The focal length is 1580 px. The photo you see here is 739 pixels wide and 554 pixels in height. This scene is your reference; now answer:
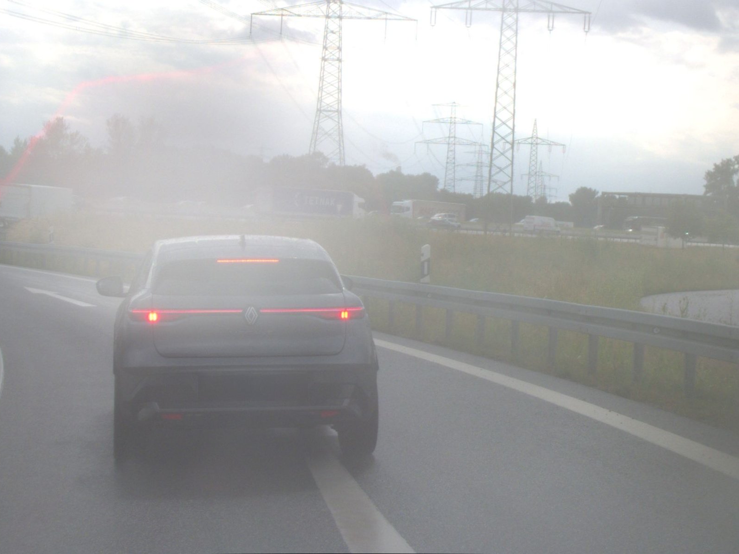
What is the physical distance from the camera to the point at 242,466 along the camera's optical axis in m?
9.47

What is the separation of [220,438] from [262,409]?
0.31 meters

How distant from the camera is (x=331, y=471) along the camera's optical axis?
9.60 m

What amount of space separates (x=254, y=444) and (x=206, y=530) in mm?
576

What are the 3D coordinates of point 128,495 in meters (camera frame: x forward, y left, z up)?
(9.36, 1.43, -1.29)

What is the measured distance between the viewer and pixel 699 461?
1057cm

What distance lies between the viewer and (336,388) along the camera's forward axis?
964 cm

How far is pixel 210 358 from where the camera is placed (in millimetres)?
9507

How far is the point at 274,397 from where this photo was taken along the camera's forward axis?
9.56 m

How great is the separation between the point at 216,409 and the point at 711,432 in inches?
172

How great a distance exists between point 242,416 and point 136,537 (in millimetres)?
945

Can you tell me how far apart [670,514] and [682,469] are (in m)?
1.92

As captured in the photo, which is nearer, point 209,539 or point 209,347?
point 209,539

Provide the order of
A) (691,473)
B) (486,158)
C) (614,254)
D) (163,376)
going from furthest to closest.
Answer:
1. (614,254)
2. (486,158)
3. (691,473)
4. (163,376)

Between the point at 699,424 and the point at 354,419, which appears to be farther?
the point at 699,424

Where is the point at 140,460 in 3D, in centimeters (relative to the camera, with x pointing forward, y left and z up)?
(944, 137, -109)

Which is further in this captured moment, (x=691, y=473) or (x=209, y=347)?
(x=691, y=473)

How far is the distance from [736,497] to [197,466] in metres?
3.15

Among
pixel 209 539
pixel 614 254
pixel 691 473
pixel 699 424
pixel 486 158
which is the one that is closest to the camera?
pixel 209 539

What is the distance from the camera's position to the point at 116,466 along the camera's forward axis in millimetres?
9392

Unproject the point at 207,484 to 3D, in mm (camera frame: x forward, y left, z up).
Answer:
(9448, 967, -1229)

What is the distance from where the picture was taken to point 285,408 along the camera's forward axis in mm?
9548

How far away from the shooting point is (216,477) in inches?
372
